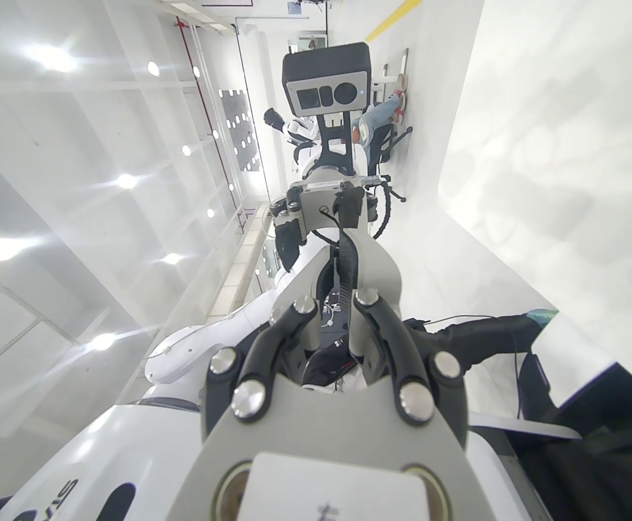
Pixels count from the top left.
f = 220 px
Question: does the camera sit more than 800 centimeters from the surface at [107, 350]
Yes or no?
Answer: no

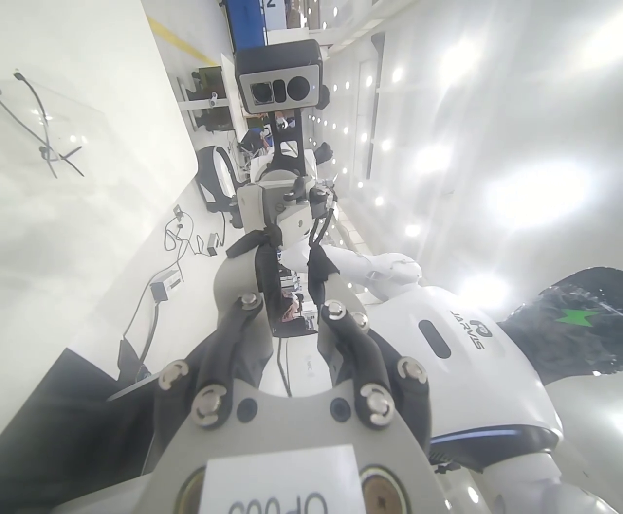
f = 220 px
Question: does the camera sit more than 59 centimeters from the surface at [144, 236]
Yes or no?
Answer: no

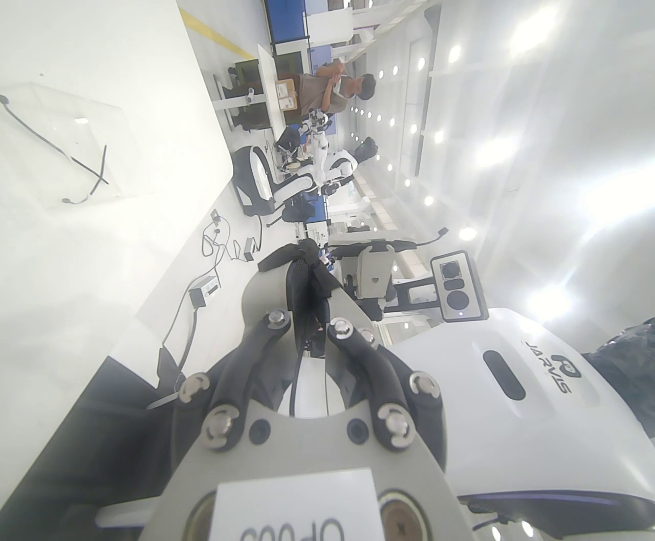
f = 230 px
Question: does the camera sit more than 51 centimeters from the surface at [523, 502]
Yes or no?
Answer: no

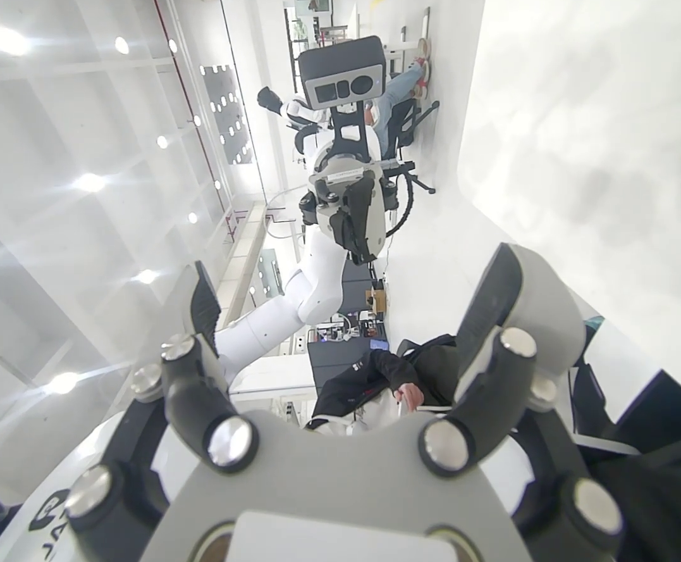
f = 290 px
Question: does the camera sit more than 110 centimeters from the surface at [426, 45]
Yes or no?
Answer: yes

